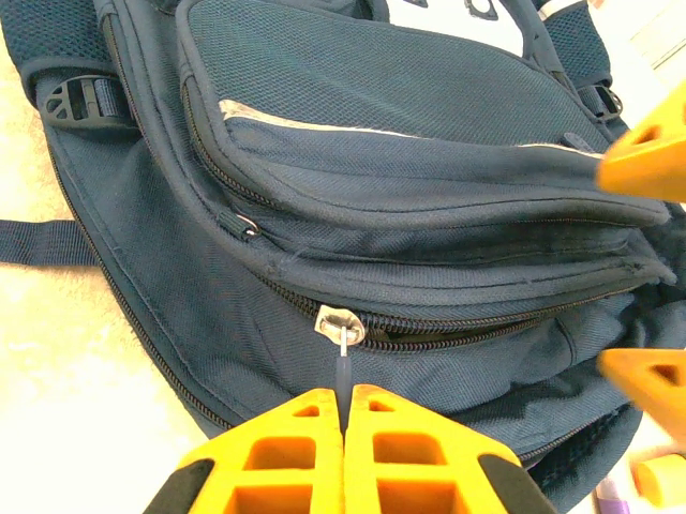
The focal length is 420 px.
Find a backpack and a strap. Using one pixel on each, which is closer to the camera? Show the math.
Backpack: at (268, 161), depth ≈ 13.2 cm
Strap: at (50, 243), depth ≈ 20.8 cm
Compare the depths: 13.2 < 20.8
Closer to the camera: backpack
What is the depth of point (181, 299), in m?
0.185
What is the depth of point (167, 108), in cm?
15.1
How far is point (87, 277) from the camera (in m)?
0.211
